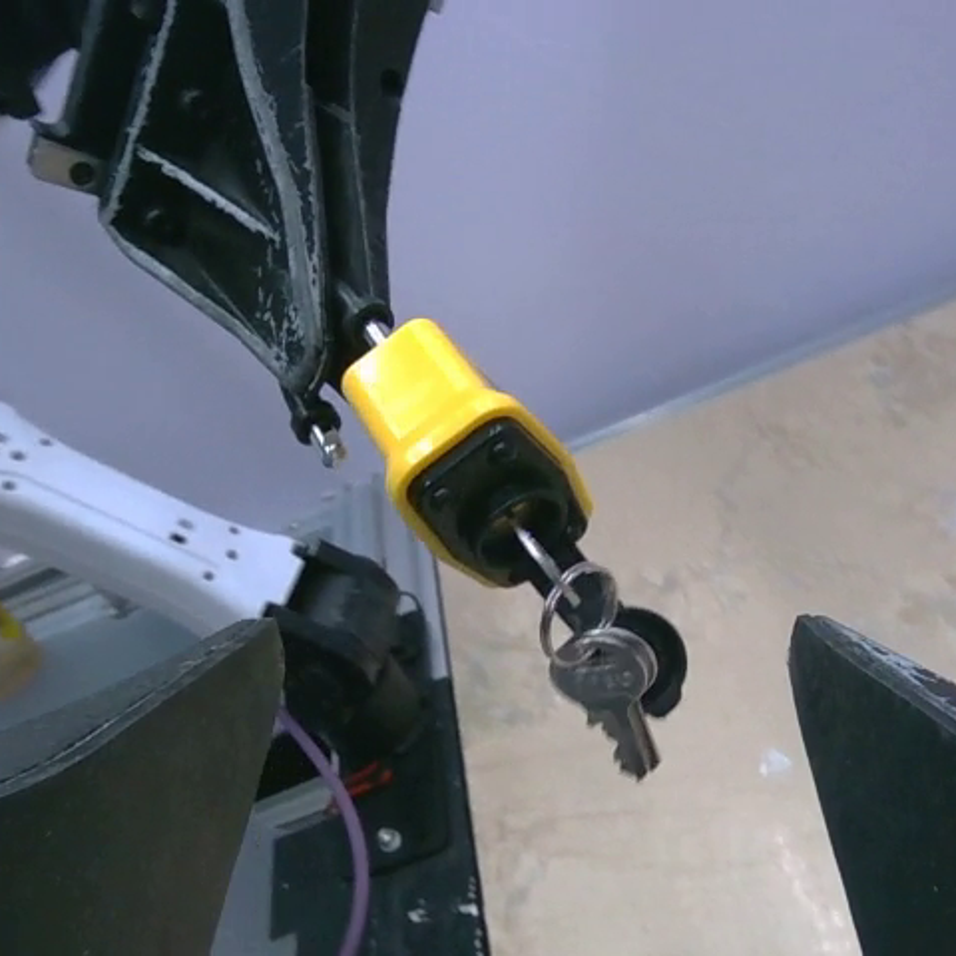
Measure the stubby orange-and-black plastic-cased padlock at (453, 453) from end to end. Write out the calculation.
Actual span ≈ 4.8 cm
Endpoints: (359, 359), (541, 541)
Apparent span = sqrt((541 - 359)^2 + (541 - 359)^2) = 257 px
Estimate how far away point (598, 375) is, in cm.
79.3
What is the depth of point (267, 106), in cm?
18.5
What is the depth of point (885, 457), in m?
0.623
